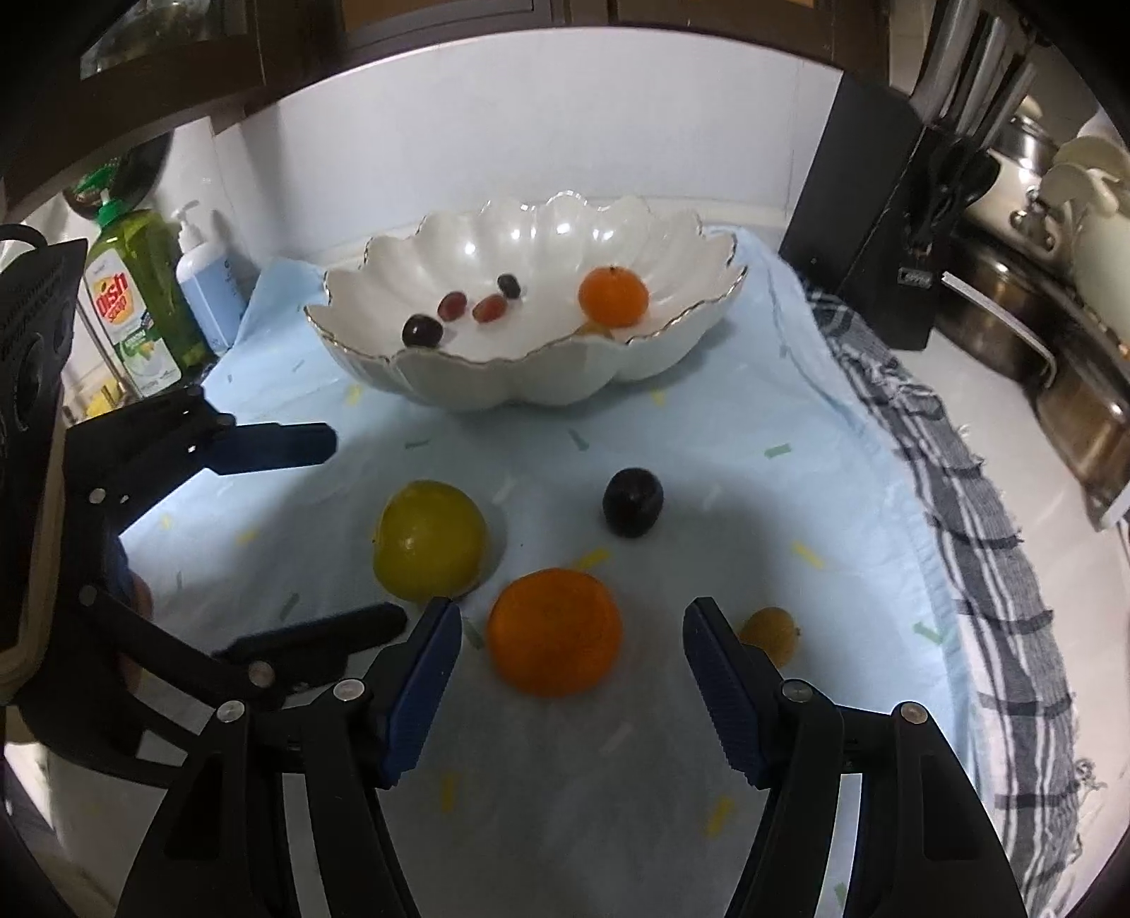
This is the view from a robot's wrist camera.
Looking at the dark plum, how wide is it in meters? Tell me briefly.
Approximately 0.025 metres.
What's the z-distance of the white scalloped bowl from the camera in meters? Tell me briefly.
About 0.261 metres.
Can you see whether the yellow-green apple or the dark plum is farther from the camera? Answer in a sentence.
The dark plum is further away.
What's the distance from my viewpoint to the small brown fruit in meters? Tell me briefly.
Approximately 0.136 metres.
